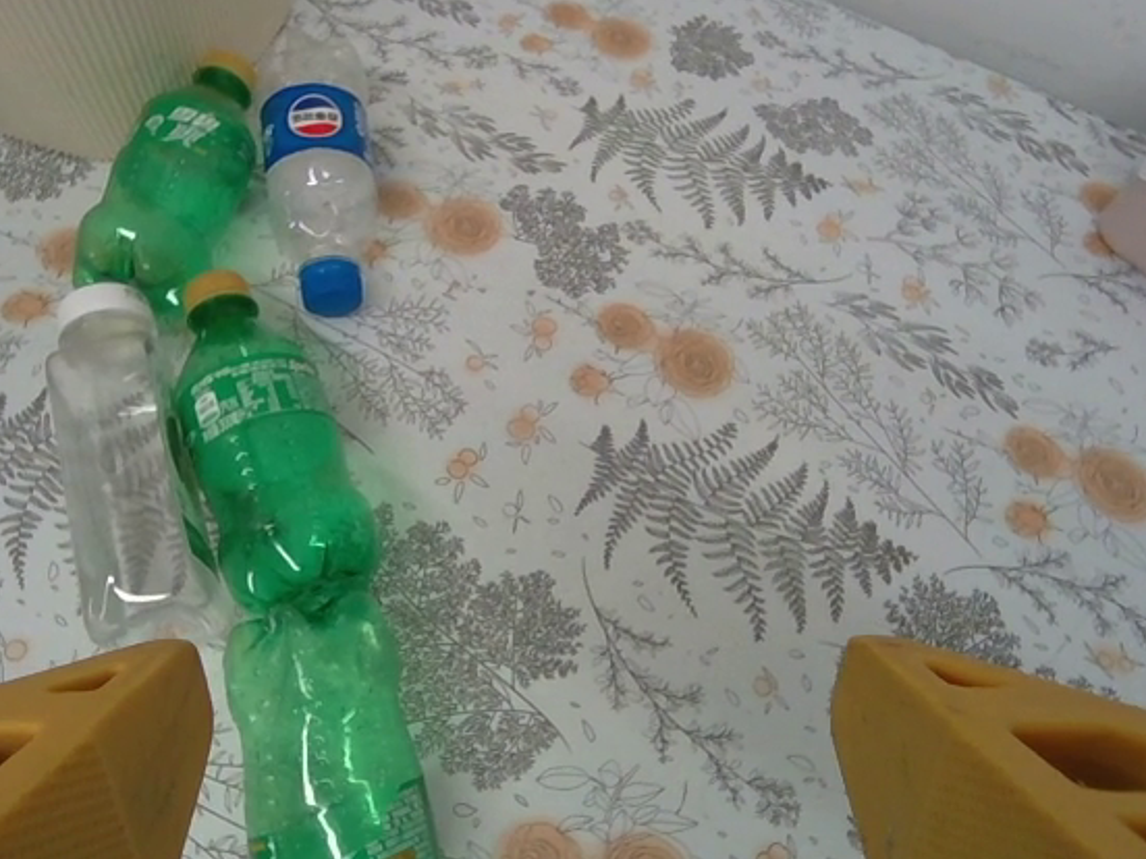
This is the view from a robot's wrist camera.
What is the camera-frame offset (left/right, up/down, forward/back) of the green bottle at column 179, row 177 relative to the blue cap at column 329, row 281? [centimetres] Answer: left: 7.2 cm / up: 5.0 cm / back: 0.3 cm
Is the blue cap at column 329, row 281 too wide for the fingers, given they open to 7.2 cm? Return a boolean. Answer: false
